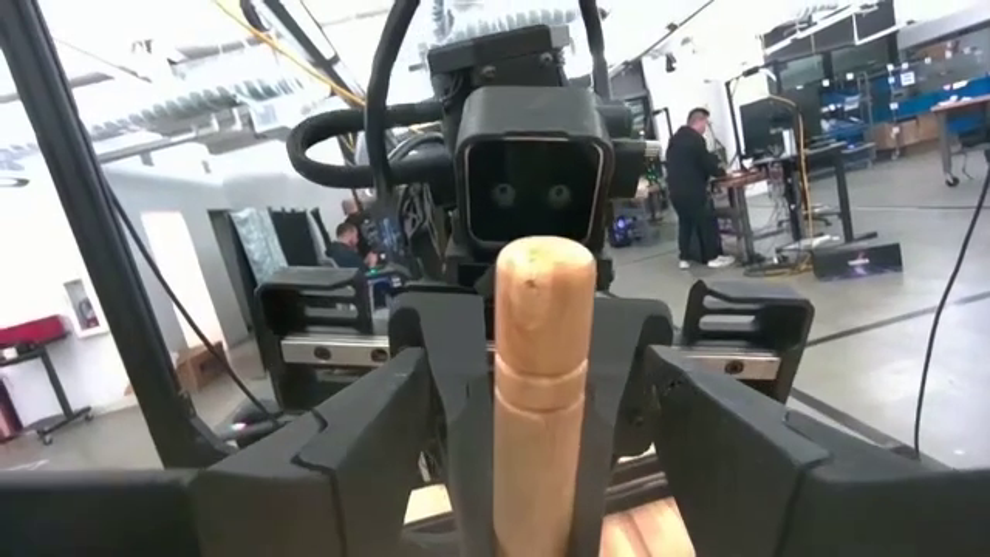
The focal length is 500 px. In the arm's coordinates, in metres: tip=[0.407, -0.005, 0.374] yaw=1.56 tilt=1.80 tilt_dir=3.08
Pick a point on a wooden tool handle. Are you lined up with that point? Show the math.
Wooden tool handle: pixel (545, 268)
Spot straight below the gripper: (567, 493)
Gap right in the picture ≈ 0.003 m
Gap up in the picture ≈ -0.027 m (measured in the arm's xy plane; from this camera angle, the point appears above the landing spot)
Picture right, in the arm's axes = (cos(yaw), sin(yaw)) = (cos(1.56), sin(1.56)) = (0.011, 1.000)
Picture up, in the arm's axes = (-sin(yaw), cos(yaw)) = (-1.000, 0.011)
Move = gap right * picture right + gap up * picture up = 0.003 * (0.011, 1.000) + (-0.027) * (-1.000, 0.011) = (0.027, 0.003) m
New position = tip + move = (0.407, -0.005) + (0.027, 0.003) = (0.434, -0.002) m
Length of the move = sqrt(0.027^2 + 0.003^2) = 0.027 m
Lined up (within 0.02 m)? 0.027 >= 0.02, so no
